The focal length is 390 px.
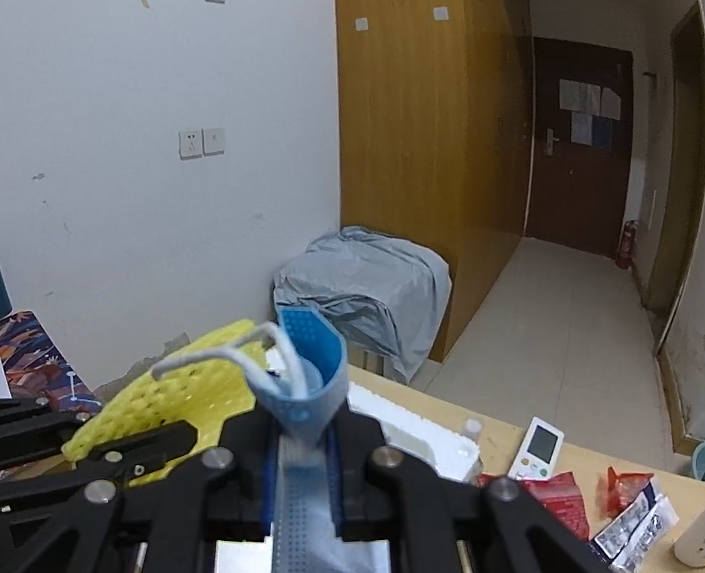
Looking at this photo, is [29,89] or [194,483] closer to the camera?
[194,483]

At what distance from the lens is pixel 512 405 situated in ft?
4.969

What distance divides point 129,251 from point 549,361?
1.920 m

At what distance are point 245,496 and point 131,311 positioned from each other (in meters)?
1.113

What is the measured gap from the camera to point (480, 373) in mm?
1719

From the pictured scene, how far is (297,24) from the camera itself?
1248 millimetres

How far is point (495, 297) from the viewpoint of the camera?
243.0 centimetres

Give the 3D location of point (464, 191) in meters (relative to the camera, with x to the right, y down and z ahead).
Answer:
(0.456, -0.377, 1.476)

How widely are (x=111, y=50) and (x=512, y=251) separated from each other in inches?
119.21

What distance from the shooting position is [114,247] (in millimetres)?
901

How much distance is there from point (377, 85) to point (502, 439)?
1.471 meters

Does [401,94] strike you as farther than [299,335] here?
Yes

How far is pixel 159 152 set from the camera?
3.111 ft

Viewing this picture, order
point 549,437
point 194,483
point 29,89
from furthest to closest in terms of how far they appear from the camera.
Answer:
point 29,89
point 549,437
point 194,483

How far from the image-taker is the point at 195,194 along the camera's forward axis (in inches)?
43.18

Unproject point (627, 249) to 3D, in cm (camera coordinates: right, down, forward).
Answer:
(261.7, -33.7, 295.0)

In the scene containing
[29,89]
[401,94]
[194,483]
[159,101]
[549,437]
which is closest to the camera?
[194,483]

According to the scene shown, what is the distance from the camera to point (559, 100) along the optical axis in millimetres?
3019

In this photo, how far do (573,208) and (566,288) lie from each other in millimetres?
1213

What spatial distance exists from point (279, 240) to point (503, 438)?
4.022ft

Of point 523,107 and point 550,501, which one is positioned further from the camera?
point 523,107

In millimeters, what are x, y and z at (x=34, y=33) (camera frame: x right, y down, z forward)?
(-720, -610, 521)

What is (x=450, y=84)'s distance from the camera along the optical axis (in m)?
1.310
